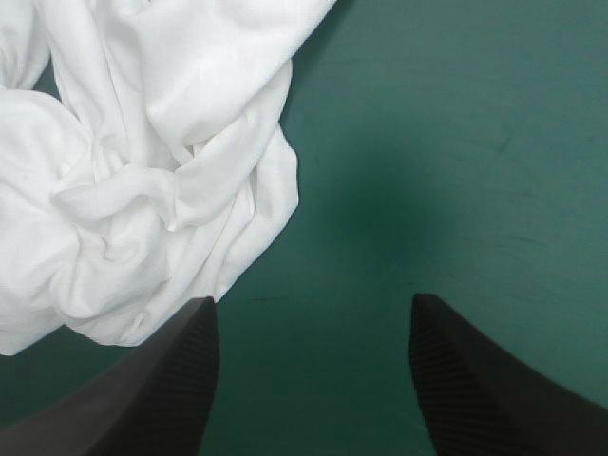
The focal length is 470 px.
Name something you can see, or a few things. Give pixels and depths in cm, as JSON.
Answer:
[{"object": "T-shirt", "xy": [143, 171], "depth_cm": 21.9}]

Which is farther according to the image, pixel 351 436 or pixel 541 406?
pixel 351 436

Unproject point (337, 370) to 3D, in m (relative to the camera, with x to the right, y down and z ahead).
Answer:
(0.018, 0.087, 0.251)

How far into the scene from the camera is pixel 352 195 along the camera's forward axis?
239 mm

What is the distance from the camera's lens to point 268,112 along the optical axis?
0.23m

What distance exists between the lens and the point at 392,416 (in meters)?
0.25

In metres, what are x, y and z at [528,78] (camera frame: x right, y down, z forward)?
(0.105, -0.059, 0.220)

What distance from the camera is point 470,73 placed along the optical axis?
224 millimetres

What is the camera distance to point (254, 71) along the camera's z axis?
21.2 centimetres

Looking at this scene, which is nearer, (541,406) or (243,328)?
(541,406)

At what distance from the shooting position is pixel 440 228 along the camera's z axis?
9.19 inches

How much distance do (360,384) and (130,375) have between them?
0.19 meters

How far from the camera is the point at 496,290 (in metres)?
0.23

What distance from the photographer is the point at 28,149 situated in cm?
22.2

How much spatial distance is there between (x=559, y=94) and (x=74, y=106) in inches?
9.13

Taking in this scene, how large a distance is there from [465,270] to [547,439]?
0.18 metres

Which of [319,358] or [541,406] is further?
[319,358]

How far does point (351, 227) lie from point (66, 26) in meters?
0.17
